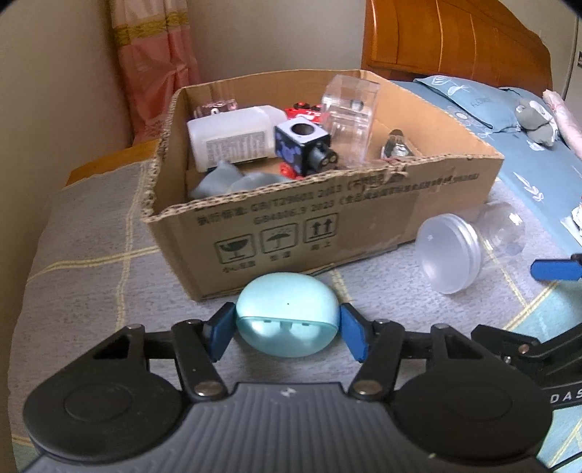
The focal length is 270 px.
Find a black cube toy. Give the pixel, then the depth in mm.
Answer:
[302,147], 175 mm

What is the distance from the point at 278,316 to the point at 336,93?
174 millimetres

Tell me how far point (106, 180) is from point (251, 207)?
0.248 meters

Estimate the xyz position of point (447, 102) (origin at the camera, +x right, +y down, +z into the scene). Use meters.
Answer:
(0.599, -0.535, 0.785)

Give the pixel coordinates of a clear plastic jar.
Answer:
[462,243]

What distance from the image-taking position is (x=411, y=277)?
180mm

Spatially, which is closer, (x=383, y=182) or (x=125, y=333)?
(x=125, y=333)

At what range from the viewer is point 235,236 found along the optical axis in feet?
0.438

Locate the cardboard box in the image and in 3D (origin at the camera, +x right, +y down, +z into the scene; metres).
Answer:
(276, 225), at (-0.006, -0.010, 0.137)

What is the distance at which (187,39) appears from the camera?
0.615m

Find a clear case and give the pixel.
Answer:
(349, 109)

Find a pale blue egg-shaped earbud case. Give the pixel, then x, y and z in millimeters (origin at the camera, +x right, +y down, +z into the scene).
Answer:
(287, 316), at (0, 35, 130)

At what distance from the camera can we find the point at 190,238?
0.409 ft

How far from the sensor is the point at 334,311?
13.7 cm

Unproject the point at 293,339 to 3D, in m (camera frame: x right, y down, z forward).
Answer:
(0.003, 0.047, 0.129)

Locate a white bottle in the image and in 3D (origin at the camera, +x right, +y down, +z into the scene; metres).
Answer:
(232,136), at (-0.044, -0.087, 0.202)

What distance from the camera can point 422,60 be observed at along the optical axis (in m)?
0.851

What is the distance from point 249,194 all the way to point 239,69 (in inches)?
42.32

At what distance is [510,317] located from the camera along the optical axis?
5.97 inches

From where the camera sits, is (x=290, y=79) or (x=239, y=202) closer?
(x=239, y=202)

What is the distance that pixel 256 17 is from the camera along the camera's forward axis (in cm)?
77.0

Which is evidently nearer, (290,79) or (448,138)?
(448,138)
